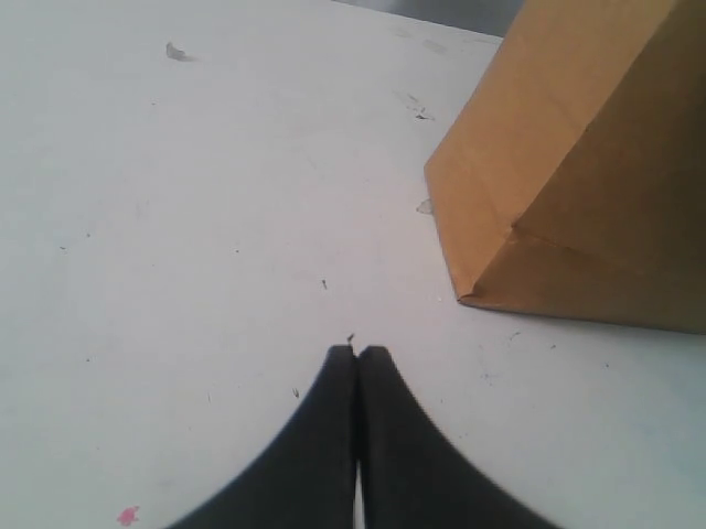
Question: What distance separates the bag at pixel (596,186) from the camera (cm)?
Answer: 28.1 cm

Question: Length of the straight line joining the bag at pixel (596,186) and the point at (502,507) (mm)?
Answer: 250 mm

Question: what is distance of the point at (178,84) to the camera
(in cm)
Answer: 44.7 cm

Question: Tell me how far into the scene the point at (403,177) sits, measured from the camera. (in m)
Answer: 0.438 m

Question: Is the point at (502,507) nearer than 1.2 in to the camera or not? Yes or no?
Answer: No

